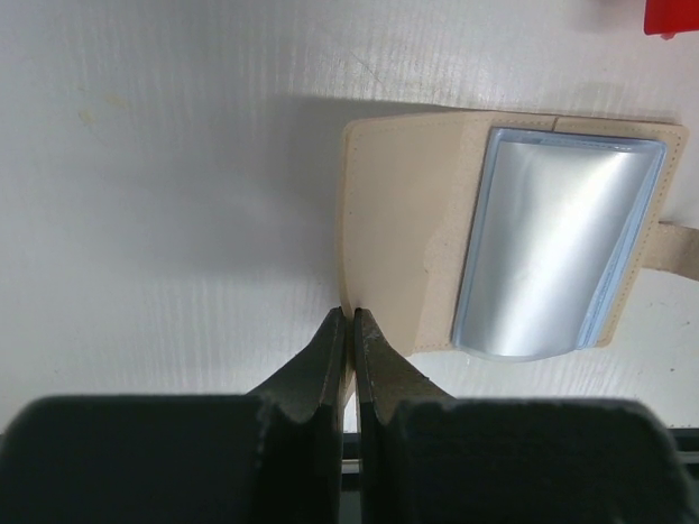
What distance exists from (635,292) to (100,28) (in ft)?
0.789

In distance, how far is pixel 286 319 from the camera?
0.193m

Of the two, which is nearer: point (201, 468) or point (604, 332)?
point (201, 468)

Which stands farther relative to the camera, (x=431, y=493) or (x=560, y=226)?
(x=560, y=226)

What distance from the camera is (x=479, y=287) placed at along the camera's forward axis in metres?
0.189

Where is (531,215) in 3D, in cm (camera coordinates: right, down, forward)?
(7.1, -1.8, 17.2)

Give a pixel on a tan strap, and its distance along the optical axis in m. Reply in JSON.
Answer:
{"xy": [680, 247], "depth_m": 0.189}

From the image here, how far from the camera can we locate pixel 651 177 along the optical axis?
0.575 feet

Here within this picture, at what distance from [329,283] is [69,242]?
10.2cm

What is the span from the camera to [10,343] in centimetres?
18.3

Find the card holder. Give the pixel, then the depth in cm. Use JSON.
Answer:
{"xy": [408, 249], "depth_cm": 17.7}

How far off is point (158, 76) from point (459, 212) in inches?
4.70

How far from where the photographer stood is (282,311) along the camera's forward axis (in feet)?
0.628

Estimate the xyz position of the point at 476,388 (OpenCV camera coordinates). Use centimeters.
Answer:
(6.4, 6.5, 22.2)

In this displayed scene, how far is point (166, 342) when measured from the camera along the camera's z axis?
0.629 ft

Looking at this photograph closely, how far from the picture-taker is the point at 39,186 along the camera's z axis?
0.519 ft

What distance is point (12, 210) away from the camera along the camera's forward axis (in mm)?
161

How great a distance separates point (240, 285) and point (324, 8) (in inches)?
4.25

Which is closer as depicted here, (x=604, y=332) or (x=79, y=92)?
(x=79, y=92)
